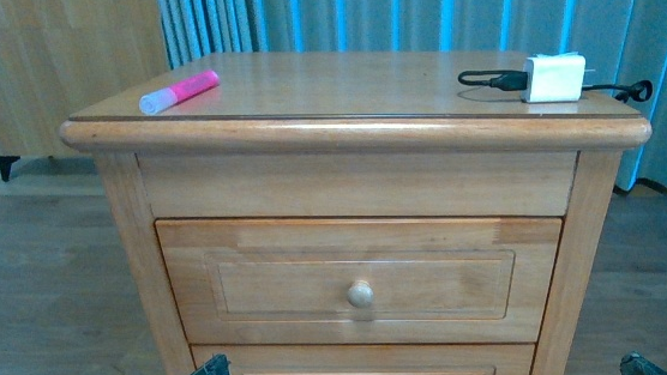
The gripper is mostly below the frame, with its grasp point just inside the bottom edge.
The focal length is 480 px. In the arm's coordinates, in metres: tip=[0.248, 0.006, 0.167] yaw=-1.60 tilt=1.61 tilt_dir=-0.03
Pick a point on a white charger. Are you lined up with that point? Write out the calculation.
White charger: pixel (553, 77)
Spot straight below the gripper: below the picture
Offset right in the picture ≈ 0.146 m
Offset up in the picture ≈ 0.363 m
Picture right, in the arm's axes = (cos(yaw), sin(yaw)) = (cos(-1.60), sin(-1.60)) = (-0.029, -1.000)
Picture up, in the arm's axes = (-sin(yaw), cos(yaw)) = (1.000, -0.029)
Move = offset right * picture right + offset up * picture up = 0.146 * (-0.029, -1.000) + 0.363 * (1.000, -0.029) = (0.359, -0.157) m
Goal = tip + move = (0.248, 0.006) + (0.359, -0.157) = (0.607, -0.151) m
Length of the move = sqrt(0.359^2 + (-0.157)^2) = 0.392 m
Lined up (within 0.02 m)? 0.392 >= 0.02, so no
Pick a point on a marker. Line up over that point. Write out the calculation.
Marker: pixel (179, 92)
Spot straight below the gripper: below the picture
Offset right in the picture ≈ -0.184 m
Offset up in the picture ≈ 0.363 m
Picture right, in the arm's axes = (cos(yaw), sin(yaw)) = (cos(-1.60), sin(-1.60)) = (-0.029, -1.000)
Picture up, in the arm's axes = (-sin(yaw), cos(yaw)) = (1.000, -0.029)
Move = offset right * picture right + offset up * picture up = -0.184 * (-0.029, -1.000) + 0.363 * (1.000, -0.029) = (0.368, 0.173) m
Goal = tip + move = (0.248, 0.006) + (0.368, 0.173) = (0.616, 0.179) m
Length of the move = sqrt(0.368^2 + 0.173^2) = 0.407 m
Lined up to begin with (within 0.02 m)? 0.407 >= 0.02, so no
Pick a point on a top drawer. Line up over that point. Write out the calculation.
Top drawer: pixel (270, 279)
Spot straight below the gripper: below the picture
Offset right in the picture ≈ -0.118 m
Offset up in the picture ≈ 0.328 m
Picture right, in the arm's axes = (cos(yaw), sin(yaw)) = (cos(-1.60), sin(-1.60)) = (-0.029, -1.000)
Picture up, in the arm's axes = (-sin(yaw), cos(yaw)) = (1.000, -0.029)
Move = offset right * picture right + offset up * picture up = -0.118 * (-0.029, -1.000) + 0.328 * (1.000, -0.029) = (0.331, 0.108) m
Goal = tip + move = (0.248, 0.006) + (0.331, 0.108) = (0.579, 0.114) m
Length of the move = sqrt(0.331^2 + 0.108^2) = 0.348 m
Lined up to begin with (within 0.02 m)? 0.348 >= 0.02, so no
